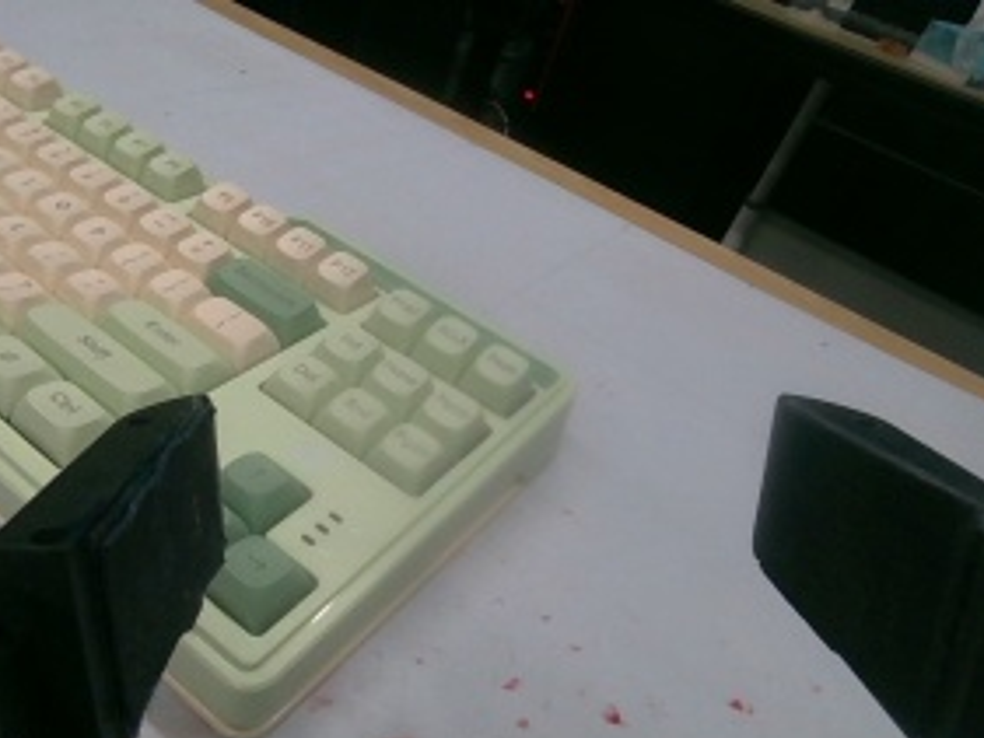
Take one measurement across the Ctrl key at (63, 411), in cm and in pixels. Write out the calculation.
Physical span ~ 1.7 cm
Endpoints: (33, 442), (82, 392)
Span in the image = sqrt((82 - 33)**2 + (442 - 392)**2) = 70 px
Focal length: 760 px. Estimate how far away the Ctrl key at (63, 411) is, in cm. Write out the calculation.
Distance = focal length * physical span / span in the image = 760 * 1.7 / 70 = 18.5 cm
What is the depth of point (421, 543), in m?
0.194
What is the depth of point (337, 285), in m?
0.249
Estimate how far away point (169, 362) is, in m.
0.210
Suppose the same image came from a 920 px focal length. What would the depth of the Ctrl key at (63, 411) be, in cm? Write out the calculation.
Distance = focal length * physical span / span in the image = 920 * 1.7 / 70 = 22.3 cm
